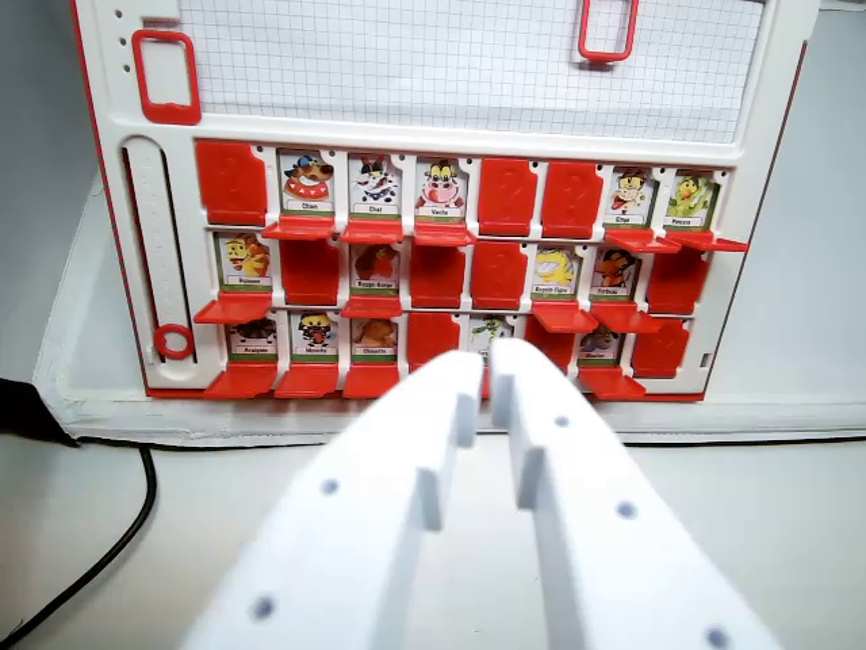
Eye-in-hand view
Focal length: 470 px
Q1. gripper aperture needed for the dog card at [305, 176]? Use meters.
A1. Roughly 0.024m.

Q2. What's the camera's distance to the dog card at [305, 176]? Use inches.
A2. Roughly 8.7in.

